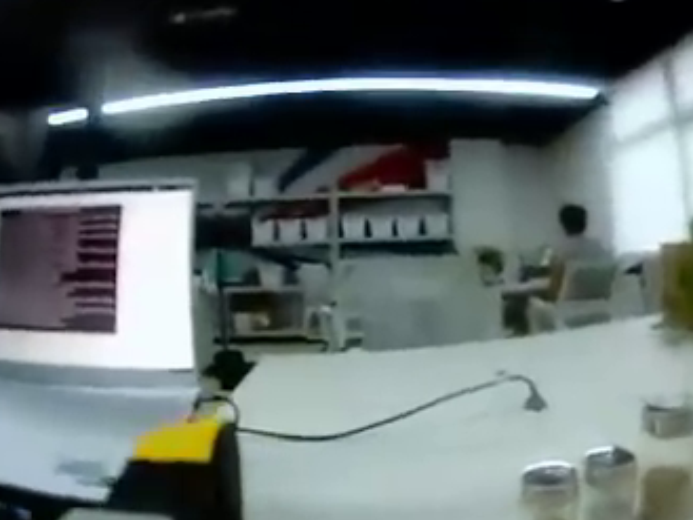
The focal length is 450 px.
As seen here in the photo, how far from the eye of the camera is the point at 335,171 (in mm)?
5488

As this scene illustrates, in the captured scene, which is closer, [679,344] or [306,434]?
[306,434]

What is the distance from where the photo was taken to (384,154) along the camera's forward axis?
214.47 inches

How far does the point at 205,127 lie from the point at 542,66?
13.074 feet

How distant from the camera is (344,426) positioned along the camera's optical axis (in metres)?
0.675

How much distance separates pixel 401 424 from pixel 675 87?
11.963ft

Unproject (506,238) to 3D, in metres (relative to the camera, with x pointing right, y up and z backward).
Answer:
(1.984, 0.259, -5.217)

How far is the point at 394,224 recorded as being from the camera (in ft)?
17.371

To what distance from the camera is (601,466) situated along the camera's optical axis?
269 millimetres

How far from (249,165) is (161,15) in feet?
9.751

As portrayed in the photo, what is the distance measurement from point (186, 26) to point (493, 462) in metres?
3.208

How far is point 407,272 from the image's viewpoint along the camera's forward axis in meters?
1.666

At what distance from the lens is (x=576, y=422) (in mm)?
550

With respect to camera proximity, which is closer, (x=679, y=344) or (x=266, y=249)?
(x=679, y=344)

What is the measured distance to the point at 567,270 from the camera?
8.008 feet

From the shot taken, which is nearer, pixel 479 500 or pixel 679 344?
pixel 479 500

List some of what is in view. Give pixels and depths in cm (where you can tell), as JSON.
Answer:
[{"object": "person", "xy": [578, 262], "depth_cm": 245.0}, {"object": "black cable", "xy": [401, 413]}, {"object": "open laptop", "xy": [70, 342]}]

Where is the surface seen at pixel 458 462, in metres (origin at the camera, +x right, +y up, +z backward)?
(0.124, -0.255, -0.499)
